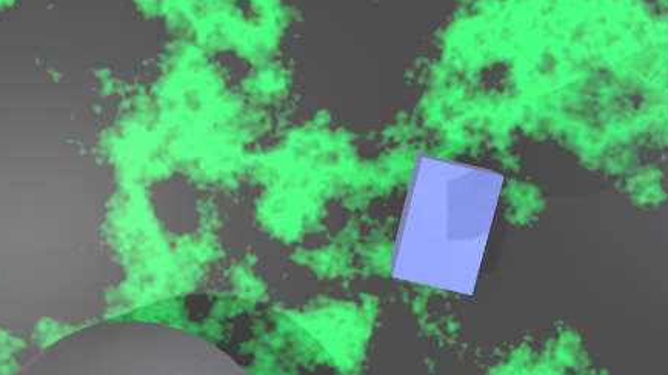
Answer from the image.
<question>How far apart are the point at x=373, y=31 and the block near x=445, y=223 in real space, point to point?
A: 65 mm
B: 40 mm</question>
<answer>A</answer>
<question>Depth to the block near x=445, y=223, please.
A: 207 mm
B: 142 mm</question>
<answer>A</answer>
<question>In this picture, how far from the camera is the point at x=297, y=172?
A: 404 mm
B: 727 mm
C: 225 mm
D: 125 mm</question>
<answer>C</answer>
